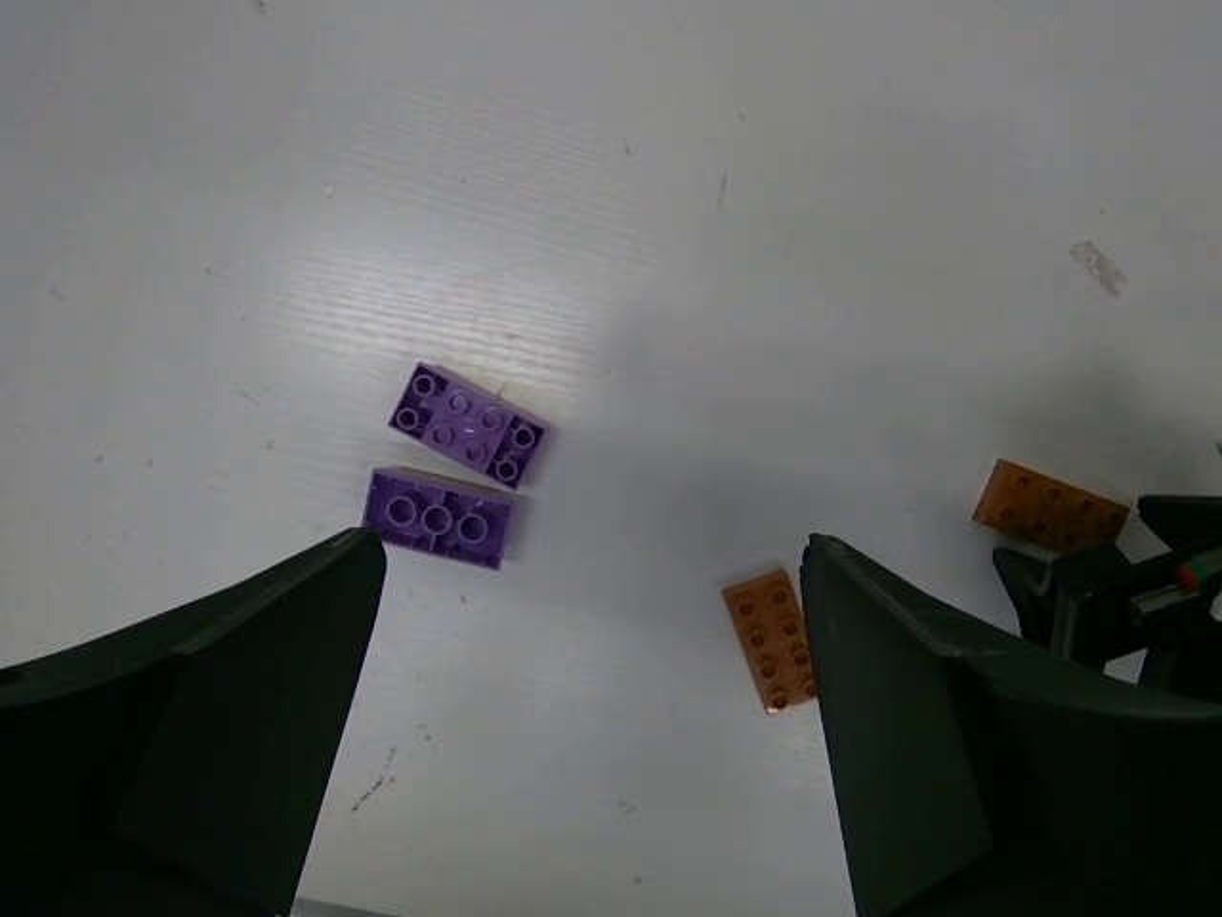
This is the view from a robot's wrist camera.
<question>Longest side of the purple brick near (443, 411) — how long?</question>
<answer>6.2 centimetres.</answer>
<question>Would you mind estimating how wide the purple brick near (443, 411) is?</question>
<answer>3.2 centimetres.</answer>
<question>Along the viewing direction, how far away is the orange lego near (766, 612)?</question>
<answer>35.0 centimetres.</answer>
